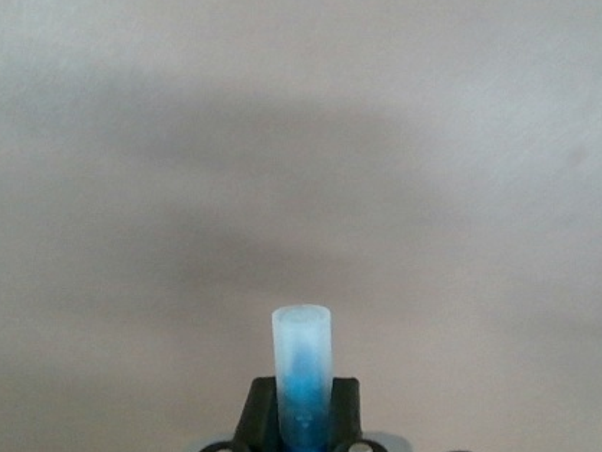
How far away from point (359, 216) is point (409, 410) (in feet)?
0.378

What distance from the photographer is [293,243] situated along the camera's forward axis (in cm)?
30.8

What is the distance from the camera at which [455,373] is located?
30.7 centimetres

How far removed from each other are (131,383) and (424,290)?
0.595 feet

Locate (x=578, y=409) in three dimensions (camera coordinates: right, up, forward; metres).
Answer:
(0.153, -0.101, 0.299)

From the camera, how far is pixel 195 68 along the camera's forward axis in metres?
0.299

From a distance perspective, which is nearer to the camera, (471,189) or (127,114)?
(471,189)

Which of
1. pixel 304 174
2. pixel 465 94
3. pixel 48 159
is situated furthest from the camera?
pixel 48 159

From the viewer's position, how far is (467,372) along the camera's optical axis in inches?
12.03

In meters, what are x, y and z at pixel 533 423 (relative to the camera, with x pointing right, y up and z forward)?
(0.130, -0.111, 0.305)

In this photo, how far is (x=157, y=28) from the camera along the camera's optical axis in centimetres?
29.8

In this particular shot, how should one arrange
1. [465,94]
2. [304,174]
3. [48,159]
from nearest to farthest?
[465,94] < [304,174] < [48,159]

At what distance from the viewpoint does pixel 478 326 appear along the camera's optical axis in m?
0.300

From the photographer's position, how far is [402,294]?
0.996 feet

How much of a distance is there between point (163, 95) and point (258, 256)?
0.102 meters

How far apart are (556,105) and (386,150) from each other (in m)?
0.089

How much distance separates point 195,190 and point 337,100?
93 millimetres

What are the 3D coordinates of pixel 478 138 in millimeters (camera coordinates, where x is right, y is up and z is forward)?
(92, 45, 281)

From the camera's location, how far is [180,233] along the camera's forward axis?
0.318 meters

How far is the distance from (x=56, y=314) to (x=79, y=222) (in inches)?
2.31

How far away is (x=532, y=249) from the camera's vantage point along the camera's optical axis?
0.287 m

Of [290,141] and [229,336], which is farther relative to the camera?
[229,336]
